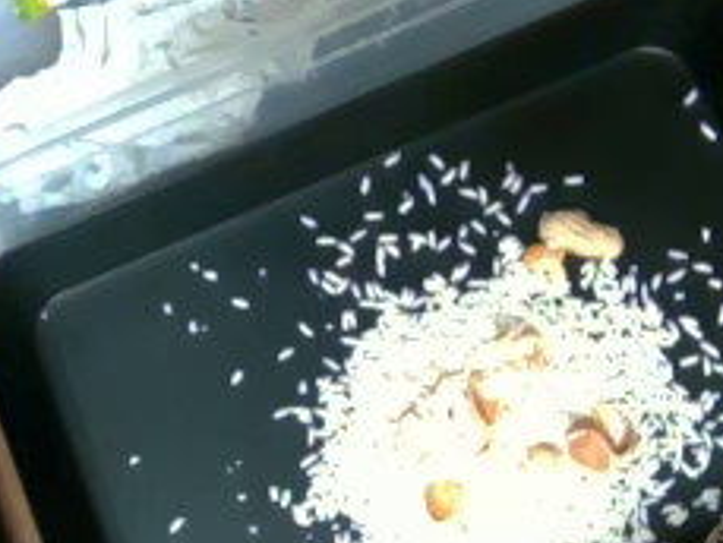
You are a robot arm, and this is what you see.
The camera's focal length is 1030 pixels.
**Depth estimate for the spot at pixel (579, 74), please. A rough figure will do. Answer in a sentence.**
The camera is 38 centimeters from the spot at pixel (579, 74).

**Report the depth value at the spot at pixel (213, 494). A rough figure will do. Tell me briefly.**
Looks like 35 centimeters.

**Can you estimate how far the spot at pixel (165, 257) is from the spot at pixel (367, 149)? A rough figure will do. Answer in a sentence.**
The distance is about 8 centimeters.

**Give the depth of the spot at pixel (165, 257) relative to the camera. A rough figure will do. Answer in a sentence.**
It's 37 centimeters away.

